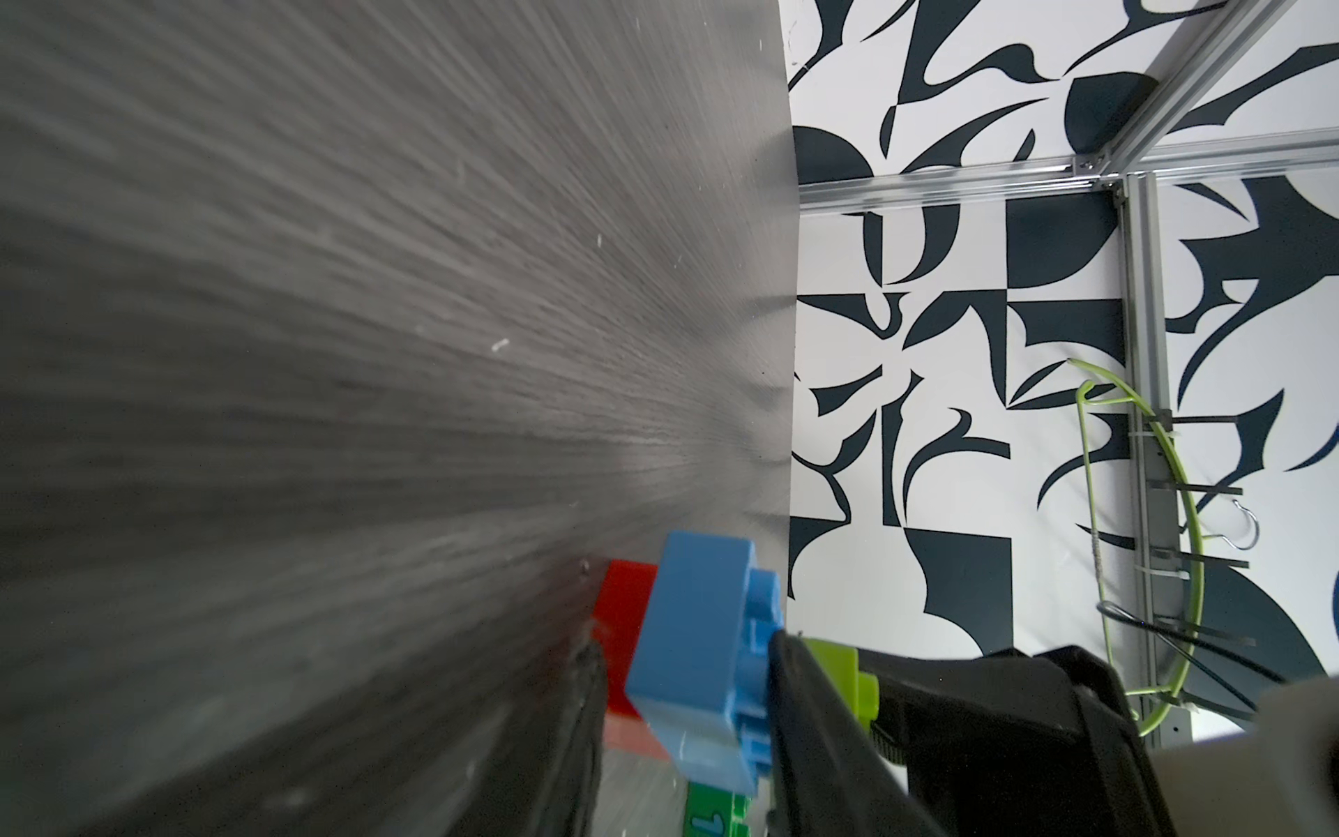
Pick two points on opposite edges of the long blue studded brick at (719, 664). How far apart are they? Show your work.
Real size ≈ 2.4 cm
Edges: (634, 658), (767, 668)
Size in pixels = √((767 − 634)² + (668 − 658)²) = 133 px
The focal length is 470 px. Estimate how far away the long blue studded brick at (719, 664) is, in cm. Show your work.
Depth = focal length × real size / size in pixels = 470 × 2.4 / 133 = 8.5 cm
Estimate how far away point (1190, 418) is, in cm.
54.7
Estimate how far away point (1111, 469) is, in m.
0.601
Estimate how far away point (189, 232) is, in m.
0.039
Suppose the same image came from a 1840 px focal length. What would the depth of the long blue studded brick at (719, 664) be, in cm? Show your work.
Depth = focal length × real size / size in pixels = 1840 × 2.4 / 133 = 33.2 cm
